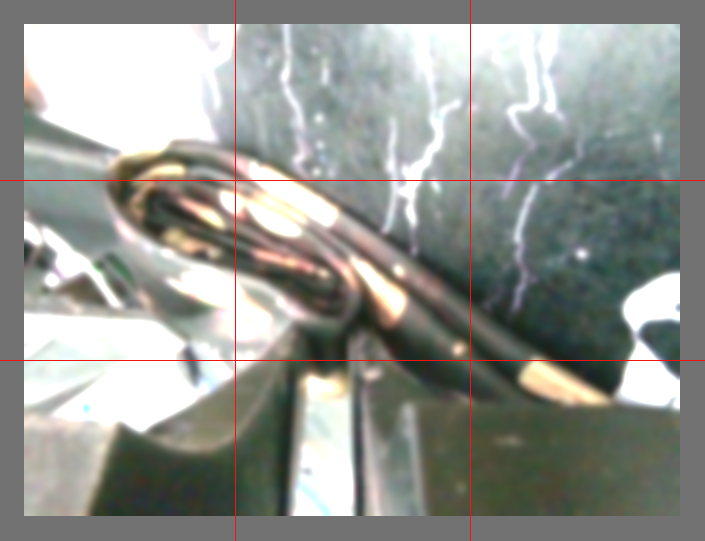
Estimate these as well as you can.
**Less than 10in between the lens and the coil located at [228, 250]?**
yes

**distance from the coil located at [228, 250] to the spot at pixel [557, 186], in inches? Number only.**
3.8

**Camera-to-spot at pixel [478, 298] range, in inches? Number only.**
4.7

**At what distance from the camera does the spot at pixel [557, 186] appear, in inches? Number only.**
3.5

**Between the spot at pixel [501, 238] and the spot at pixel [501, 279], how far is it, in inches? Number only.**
0.4

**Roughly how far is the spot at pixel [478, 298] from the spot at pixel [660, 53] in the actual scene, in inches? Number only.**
2.5

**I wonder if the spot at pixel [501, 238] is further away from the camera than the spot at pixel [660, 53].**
yes

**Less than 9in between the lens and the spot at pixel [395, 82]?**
yes

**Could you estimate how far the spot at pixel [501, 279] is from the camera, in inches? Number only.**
4.4

